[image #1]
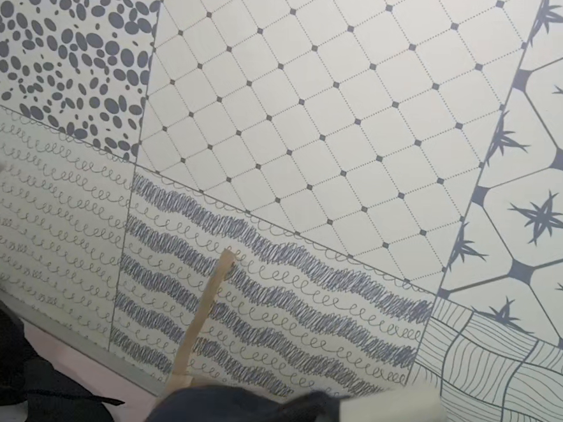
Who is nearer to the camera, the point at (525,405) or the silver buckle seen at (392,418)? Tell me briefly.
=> The silver buckle seen at (392,418) sits closer.
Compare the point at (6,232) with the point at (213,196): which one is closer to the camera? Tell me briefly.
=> The point at (213,196), by the look of it.
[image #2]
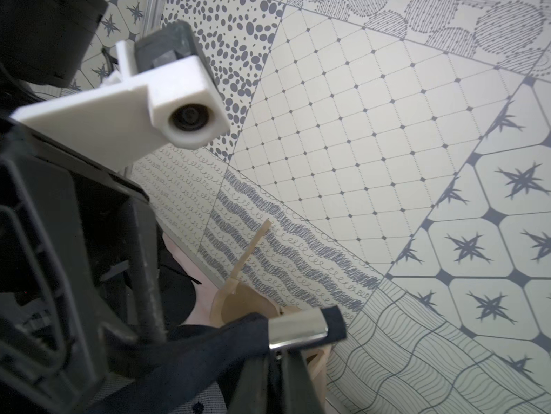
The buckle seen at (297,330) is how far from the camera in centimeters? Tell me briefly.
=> Somewhere near 7.5 cm.
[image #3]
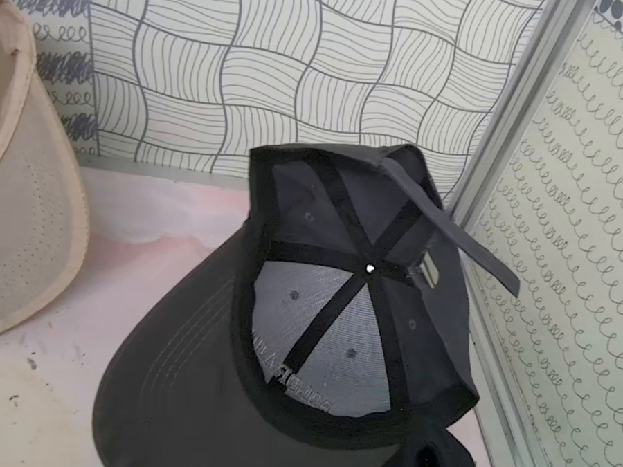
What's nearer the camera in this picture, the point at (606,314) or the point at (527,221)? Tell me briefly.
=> That's the point at (606,314).
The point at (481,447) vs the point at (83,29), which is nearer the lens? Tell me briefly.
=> The point at (481,447), by the look of it.
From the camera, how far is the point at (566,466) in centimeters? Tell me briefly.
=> I'd say 37.3 cm.
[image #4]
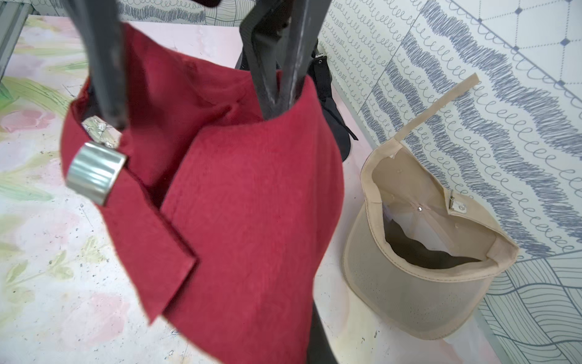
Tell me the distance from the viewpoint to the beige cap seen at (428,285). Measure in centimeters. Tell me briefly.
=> The camera is 30.6 cm from the beige cap seen at (428,285).
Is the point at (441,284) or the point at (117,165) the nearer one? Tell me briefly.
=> the point at (117,165)
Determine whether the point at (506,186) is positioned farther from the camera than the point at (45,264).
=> Yes.
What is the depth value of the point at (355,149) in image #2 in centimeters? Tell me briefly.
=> Maybe 43.8 cm.
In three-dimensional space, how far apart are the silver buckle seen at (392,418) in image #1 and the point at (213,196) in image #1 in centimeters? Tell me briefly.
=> 48.8 cm or so.
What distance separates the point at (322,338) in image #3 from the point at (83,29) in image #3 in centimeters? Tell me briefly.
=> Roughly 30.3 cm in a straight line.
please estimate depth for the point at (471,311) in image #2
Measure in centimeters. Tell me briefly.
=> Depth: 38.3 cm.
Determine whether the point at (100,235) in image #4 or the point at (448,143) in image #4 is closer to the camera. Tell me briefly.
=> The point at (100,235) in image #4 sits closer.
